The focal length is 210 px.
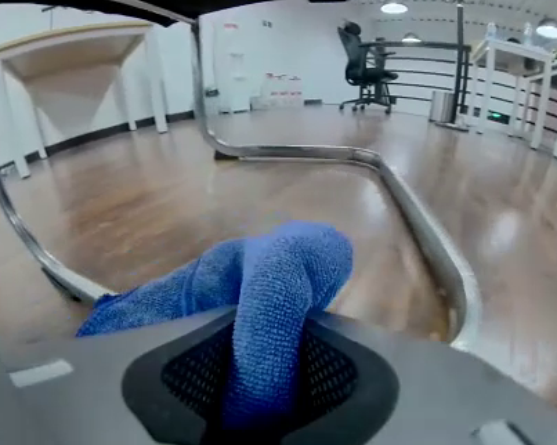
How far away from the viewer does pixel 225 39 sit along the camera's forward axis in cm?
191.1

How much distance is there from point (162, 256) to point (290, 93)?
3728 millimetres

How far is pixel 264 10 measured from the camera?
2232mm

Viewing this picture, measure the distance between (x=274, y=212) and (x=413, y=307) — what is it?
0.691 feet

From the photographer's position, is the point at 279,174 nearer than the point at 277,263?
No

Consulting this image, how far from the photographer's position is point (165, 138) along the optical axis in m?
0.979

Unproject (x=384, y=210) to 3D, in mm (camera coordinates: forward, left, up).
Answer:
(300, -163, 16)

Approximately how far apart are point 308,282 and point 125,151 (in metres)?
1.081

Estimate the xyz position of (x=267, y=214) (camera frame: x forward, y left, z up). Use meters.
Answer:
(0.299, 0.016, 0.011)

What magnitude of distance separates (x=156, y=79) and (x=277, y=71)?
2.453 m

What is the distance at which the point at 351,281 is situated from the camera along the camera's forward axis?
0.644 ft

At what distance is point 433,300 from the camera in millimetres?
169

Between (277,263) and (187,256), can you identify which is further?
(187,256)

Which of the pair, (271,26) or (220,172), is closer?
(220,172)

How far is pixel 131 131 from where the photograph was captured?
1.595 metres

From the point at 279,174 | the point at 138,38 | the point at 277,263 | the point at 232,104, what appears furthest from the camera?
the point at 232,104

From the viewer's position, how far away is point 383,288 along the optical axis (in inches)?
7.37

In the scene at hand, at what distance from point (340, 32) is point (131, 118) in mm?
2616

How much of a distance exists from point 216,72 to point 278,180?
2.624 metres

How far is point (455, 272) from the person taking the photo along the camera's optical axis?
0.505 feet

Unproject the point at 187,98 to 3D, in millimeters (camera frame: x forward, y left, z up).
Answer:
(1986, 1029, 1393)

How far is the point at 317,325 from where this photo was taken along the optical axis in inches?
3.27

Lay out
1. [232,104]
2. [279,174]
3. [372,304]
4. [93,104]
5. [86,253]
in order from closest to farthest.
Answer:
1. [372,304]
2. [86,253]
3. [279,174]
4. [93,104]
5. [232,104]
